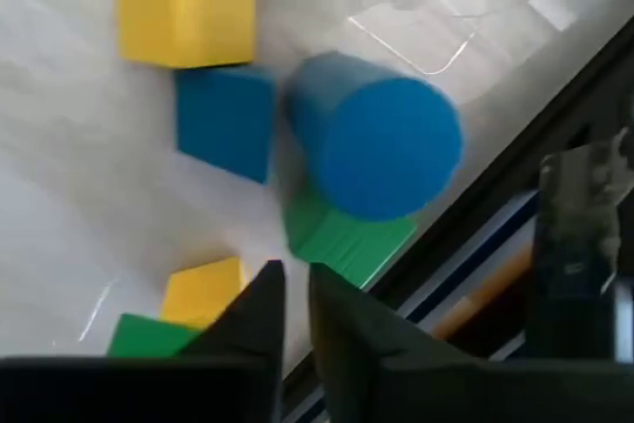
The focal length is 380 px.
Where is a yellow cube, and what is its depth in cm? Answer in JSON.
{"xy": [187, 29], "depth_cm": 10.3}
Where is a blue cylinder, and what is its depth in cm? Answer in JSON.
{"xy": [375, 134], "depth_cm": 8.4}
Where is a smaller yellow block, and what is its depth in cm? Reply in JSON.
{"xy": [202, 289], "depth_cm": 14.2}
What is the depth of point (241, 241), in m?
0.166
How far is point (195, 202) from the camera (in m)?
0.157
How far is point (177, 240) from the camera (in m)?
0.166
